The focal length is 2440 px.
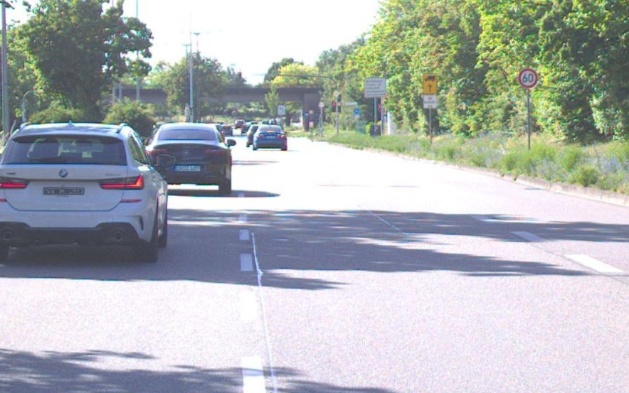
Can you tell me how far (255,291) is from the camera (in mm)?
20942

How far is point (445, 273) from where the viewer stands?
24.1 m

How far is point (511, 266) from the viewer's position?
25235 millimetres

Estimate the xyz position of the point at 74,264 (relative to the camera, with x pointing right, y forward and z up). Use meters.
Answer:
(-2.41, 24.70, -0.67)

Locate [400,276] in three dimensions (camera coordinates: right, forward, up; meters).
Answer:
(0.82, 23.20, -0.76)

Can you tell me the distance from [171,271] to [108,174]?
1.14 m

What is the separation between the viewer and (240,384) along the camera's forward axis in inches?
546

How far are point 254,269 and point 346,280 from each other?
1.49 metres

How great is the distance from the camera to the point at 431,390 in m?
13.6

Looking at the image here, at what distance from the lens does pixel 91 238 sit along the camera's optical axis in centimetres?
2413

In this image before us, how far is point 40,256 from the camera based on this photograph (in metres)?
26.1

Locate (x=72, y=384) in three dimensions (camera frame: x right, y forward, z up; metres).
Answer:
(-1.35, 13.79, -1.05)

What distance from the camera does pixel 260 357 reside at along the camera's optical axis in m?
15.3

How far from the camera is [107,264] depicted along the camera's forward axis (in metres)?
24.8
